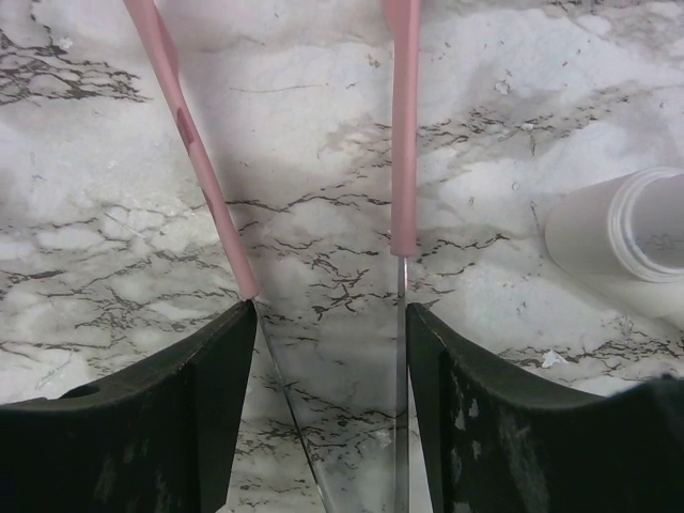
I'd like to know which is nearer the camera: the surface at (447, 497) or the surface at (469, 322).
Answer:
surface at (447, 497)
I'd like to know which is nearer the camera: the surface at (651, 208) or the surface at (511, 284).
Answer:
surface at (651, 208)
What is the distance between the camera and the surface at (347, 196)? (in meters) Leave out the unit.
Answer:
0.163
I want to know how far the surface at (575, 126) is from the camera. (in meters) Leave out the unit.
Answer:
0.167
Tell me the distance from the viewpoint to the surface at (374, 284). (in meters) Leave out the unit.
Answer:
0.163
